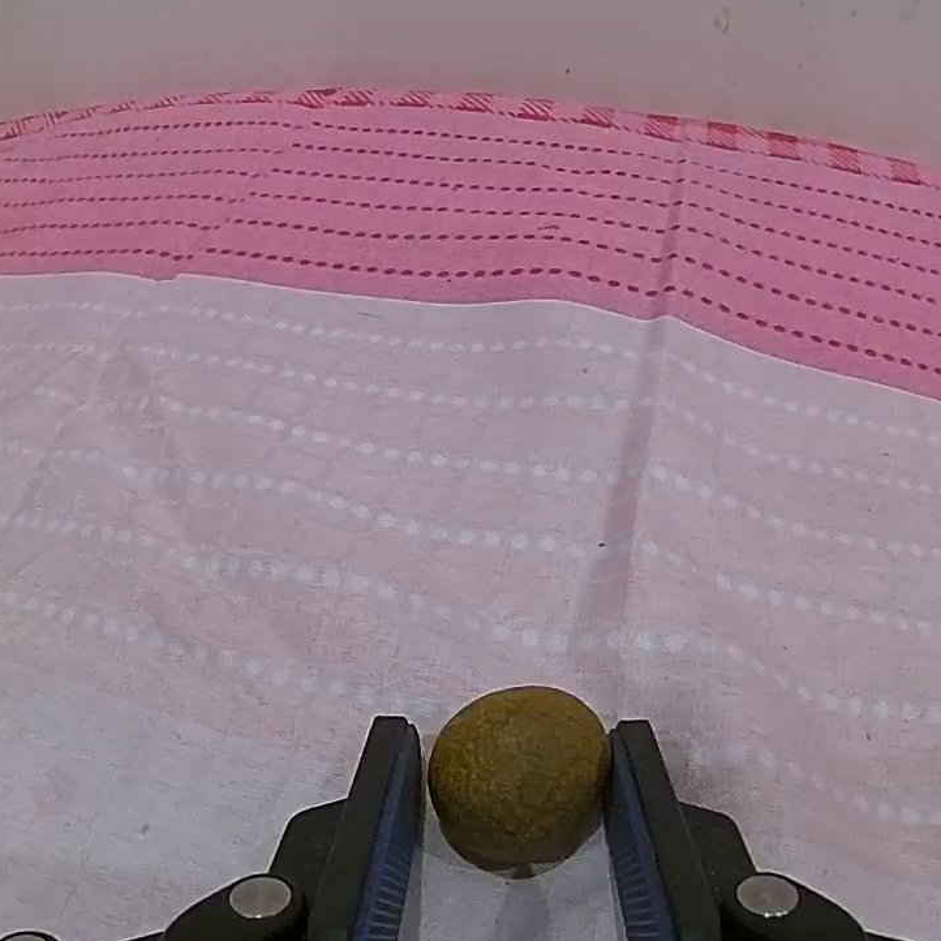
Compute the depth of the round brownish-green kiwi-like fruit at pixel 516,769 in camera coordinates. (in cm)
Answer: 11 cm
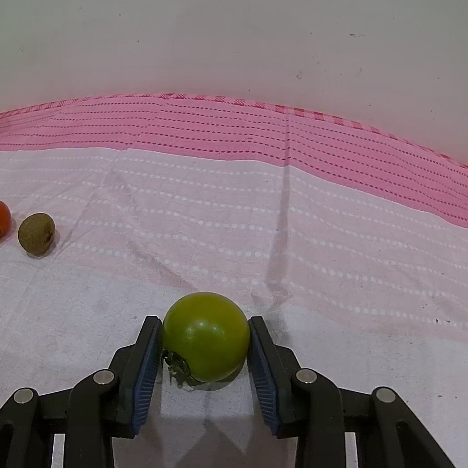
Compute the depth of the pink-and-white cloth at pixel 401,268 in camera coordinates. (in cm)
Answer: 15 cm
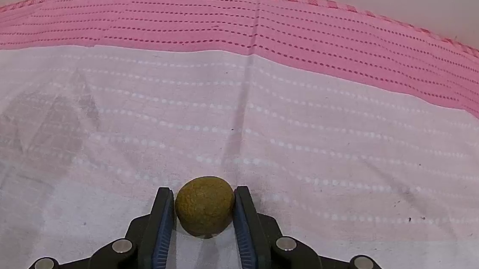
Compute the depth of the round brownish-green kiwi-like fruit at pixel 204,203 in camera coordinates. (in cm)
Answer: 10 cm
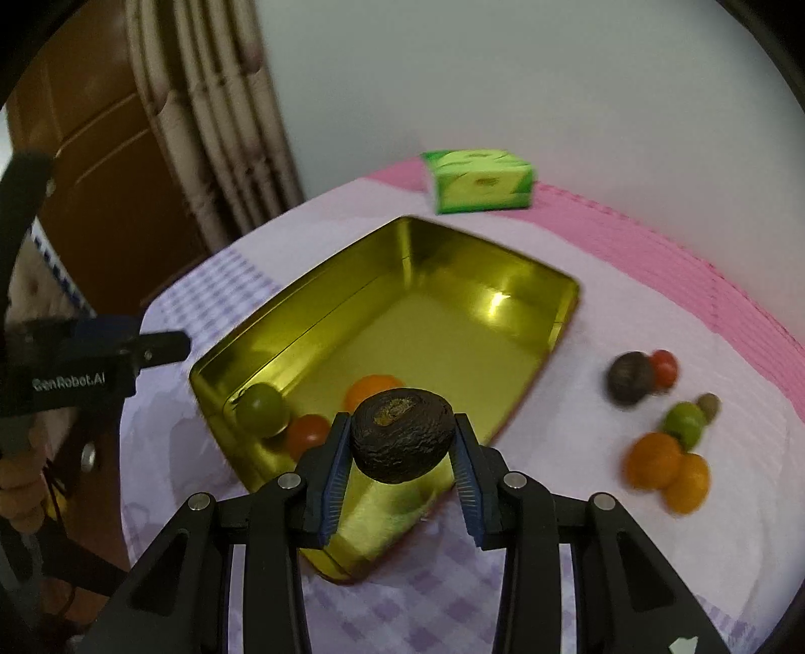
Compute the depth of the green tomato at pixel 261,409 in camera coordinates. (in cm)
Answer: 18 cm
